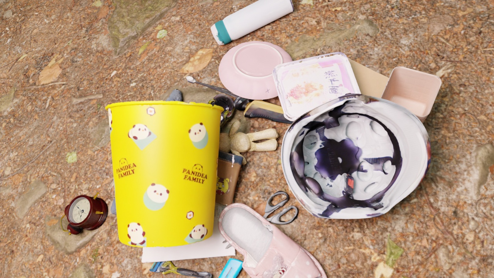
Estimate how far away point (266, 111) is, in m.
0.809
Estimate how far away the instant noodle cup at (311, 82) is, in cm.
78.9
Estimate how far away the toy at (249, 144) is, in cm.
82.5
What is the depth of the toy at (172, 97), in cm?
87.0
